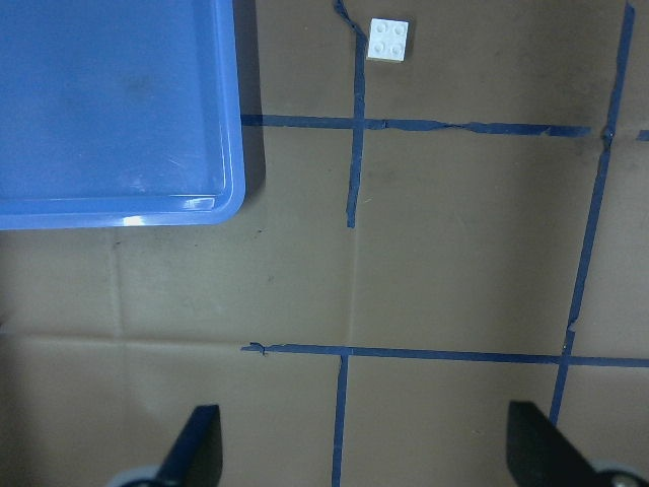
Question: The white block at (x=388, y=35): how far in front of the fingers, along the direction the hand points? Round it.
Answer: 28 cm

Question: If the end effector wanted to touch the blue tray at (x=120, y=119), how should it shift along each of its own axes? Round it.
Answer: 21 cm to the left, 14 cm up, 31 cm forward

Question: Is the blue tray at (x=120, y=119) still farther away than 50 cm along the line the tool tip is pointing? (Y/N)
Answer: N

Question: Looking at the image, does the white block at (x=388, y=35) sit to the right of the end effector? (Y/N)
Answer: Y

